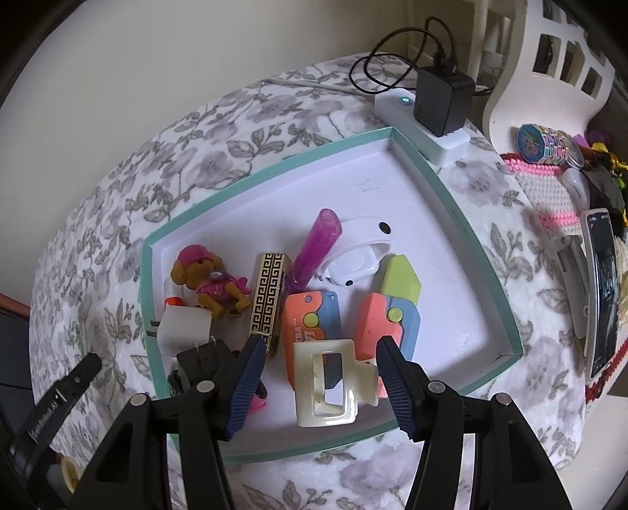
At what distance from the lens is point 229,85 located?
1.065 ft

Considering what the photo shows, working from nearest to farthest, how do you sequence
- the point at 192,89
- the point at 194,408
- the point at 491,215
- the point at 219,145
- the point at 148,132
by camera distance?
the point at 194,408 → the point at 491,215 → the point at 219,145 → the point at 192,89 → the point at 148,132

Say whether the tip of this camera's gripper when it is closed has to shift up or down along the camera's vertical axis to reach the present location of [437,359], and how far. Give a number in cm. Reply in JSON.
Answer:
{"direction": "down", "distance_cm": 2.6}

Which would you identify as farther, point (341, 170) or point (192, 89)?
point (192, 89)

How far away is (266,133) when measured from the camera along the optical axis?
264mm

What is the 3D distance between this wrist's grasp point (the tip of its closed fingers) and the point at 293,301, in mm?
48

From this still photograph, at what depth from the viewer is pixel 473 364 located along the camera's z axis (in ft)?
0.498

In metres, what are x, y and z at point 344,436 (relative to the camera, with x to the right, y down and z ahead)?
(0.019, 0.116, 0.147)

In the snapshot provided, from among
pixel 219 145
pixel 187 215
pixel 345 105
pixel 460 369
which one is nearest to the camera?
pixel 460 369

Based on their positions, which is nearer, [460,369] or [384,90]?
[460,369]

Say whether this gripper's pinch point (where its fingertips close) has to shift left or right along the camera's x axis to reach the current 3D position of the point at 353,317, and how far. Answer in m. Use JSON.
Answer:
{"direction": "right", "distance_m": 0.026}

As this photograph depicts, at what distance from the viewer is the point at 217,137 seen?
0.937 feet

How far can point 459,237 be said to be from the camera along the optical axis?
6.77 inches

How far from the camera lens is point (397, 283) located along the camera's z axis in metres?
0.168

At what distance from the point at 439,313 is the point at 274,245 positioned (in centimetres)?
15.0

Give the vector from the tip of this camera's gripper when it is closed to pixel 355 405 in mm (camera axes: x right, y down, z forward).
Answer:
(20, 38, -5)

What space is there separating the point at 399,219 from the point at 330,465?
21.6 cm

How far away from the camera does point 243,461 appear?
13.6 centimetres

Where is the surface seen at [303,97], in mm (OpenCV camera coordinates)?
(-22, -260, 279)

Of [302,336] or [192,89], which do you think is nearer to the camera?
[302,336]

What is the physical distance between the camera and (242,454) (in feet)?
0.524

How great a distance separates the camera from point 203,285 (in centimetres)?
18.6

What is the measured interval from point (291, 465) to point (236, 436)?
0.054m

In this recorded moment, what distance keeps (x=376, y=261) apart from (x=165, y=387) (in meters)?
0.220

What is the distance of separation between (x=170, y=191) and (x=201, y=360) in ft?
0.827

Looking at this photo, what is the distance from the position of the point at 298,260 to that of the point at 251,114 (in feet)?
0.889

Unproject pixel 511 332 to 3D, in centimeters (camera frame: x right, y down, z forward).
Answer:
(14.3, 4.2, 13.4)
